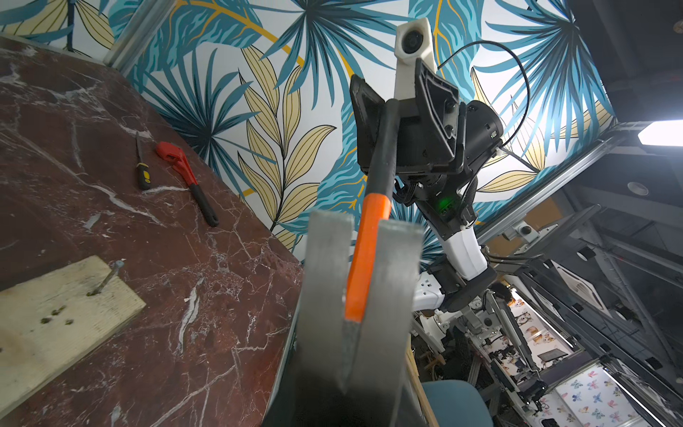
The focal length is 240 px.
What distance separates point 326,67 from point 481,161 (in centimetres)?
49.6

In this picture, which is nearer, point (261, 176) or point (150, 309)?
point (150, 309)

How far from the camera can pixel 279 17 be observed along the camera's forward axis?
23.87 inches

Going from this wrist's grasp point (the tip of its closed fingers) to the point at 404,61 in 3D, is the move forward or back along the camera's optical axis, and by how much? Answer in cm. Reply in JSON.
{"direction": "forward", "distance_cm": 15.1}

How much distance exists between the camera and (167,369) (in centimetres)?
30.2

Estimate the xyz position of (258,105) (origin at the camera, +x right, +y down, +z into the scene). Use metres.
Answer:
(-0.230, -0.279, 0.666)

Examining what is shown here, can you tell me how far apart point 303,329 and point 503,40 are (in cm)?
80.3

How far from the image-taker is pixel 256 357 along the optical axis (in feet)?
1.365

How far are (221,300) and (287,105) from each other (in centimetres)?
49.0

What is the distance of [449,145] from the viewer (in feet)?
0.629

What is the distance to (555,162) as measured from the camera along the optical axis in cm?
68.3

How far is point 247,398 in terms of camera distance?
1.179ft

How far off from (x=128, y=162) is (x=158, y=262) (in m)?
0.211

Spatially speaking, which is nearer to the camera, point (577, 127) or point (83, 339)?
point (83, 339)

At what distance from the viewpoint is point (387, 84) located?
0.637 m

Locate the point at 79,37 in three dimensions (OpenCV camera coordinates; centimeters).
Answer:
(-58.6, -36.8, 53.7)

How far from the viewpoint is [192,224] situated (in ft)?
1.602

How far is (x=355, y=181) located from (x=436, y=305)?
383 mm

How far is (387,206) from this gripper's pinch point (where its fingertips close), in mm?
64

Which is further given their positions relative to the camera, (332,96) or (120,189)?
(332,96)

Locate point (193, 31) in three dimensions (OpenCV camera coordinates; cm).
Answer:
(-38.3, -44.0, 62.2)

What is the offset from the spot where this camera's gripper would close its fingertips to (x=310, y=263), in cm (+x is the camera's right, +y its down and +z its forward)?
(-0.8, -3.8, -3.1)

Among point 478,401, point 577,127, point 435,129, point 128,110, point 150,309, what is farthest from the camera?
point 478,401

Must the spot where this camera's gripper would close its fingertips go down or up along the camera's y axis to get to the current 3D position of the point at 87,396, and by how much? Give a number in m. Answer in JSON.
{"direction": "down", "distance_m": 0.121}

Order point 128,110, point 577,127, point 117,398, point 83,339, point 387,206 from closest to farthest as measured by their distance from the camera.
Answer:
point 387,206
point 83,339
point 117,398
point 128,110
point 577,127

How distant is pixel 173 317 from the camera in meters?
0.348

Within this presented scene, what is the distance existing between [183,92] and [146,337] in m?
0.613
